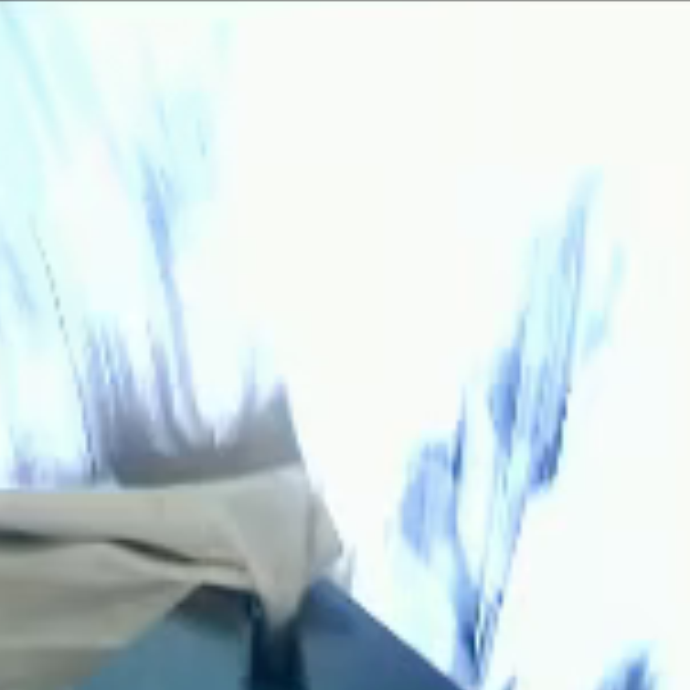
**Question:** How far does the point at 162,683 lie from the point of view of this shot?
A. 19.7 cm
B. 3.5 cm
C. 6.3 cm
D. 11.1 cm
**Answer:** D

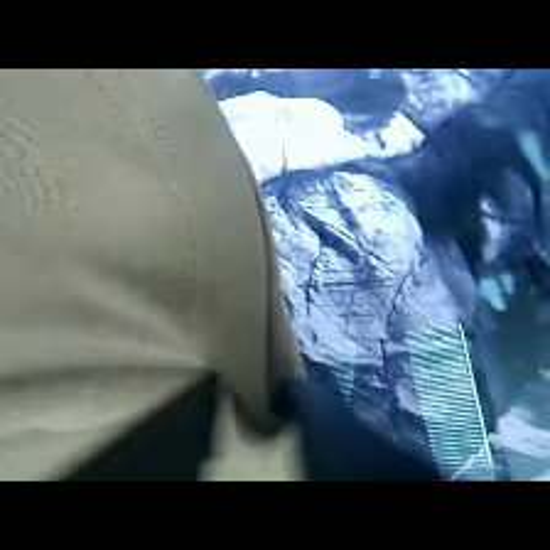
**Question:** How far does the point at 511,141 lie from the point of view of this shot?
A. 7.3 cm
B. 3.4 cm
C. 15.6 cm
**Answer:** C

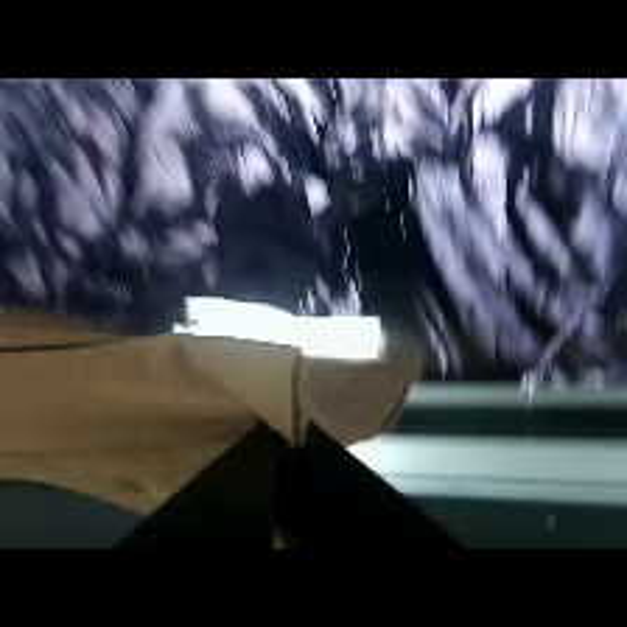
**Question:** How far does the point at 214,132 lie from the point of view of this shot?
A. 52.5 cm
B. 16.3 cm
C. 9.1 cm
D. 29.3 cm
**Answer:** A

